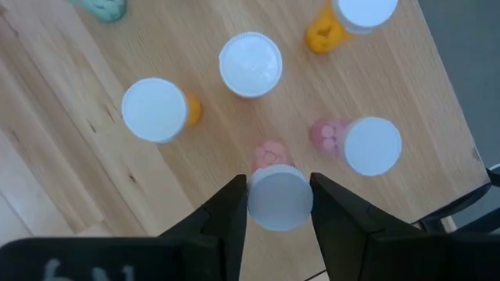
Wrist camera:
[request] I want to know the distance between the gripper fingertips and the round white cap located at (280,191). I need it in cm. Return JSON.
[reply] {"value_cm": 1.1}
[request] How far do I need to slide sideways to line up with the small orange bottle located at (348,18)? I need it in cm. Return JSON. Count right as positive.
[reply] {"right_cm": 2.8}
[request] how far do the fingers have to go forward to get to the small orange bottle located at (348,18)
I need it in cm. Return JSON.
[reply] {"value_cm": 1.9}
